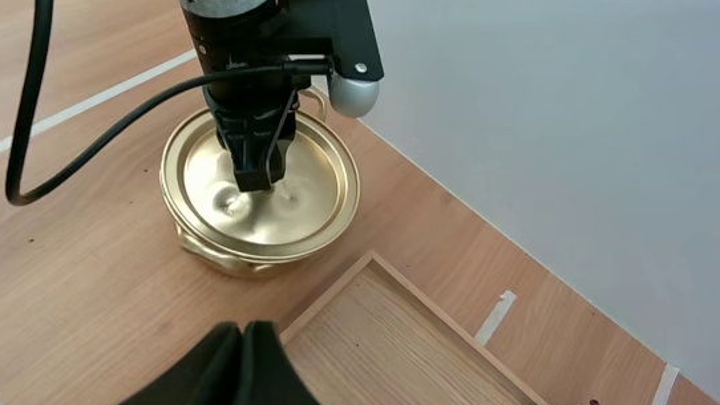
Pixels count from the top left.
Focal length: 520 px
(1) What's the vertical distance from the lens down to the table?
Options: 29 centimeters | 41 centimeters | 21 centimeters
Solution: 41 centimeters
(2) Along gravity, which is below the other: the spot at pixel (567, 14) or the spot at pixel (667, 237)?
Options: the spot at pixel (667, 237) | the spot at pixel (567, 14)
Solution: the spot at pixel (667, 237)
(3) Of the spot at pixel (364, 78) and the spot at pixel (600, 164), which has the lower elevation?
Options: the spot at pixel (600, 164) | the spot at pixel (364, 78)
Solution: the spot at pixel (600, 164)
